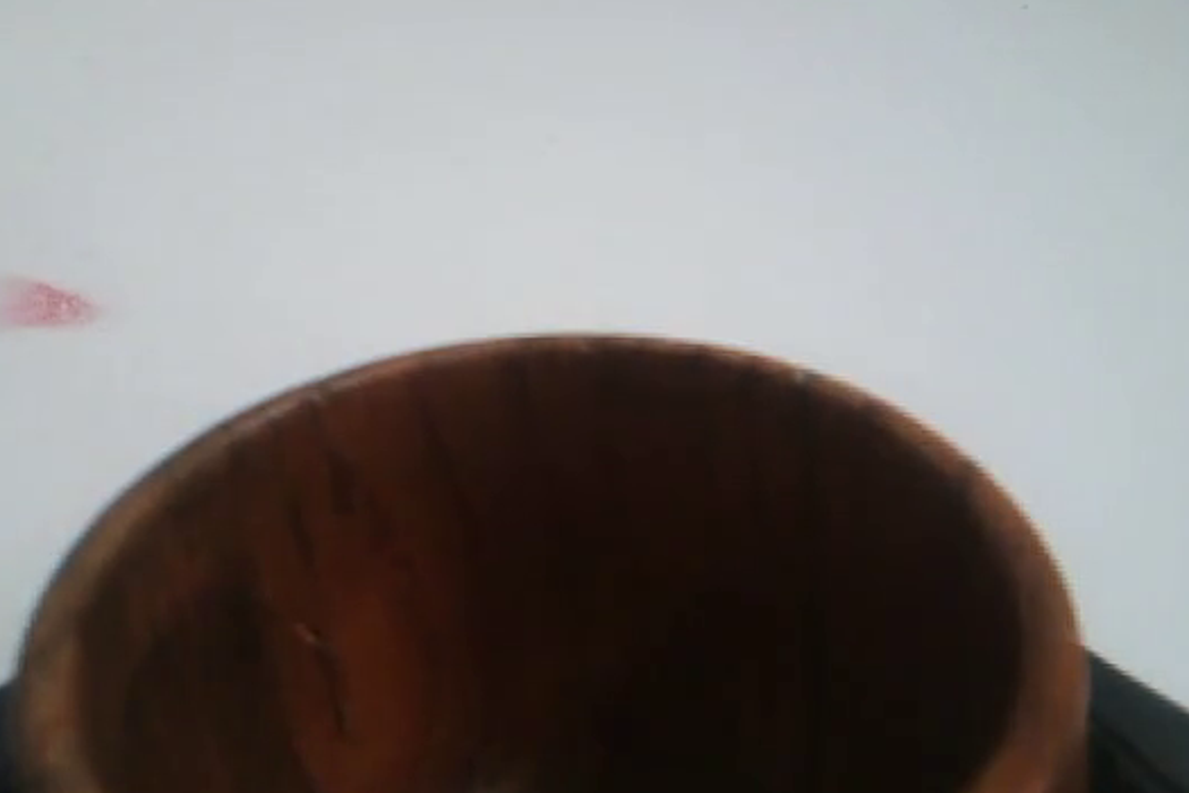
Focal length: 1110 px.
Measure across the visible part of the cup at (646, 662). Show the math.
Actual size ≈ 7.4 cm
Edges: (21, 662), (1085, 662)
Size in pixels = 1085 - 21 = 1064 px
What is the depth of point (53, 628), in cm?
8.2
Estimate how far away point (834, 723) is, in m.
0.111
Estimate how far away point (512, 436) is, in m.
0.115
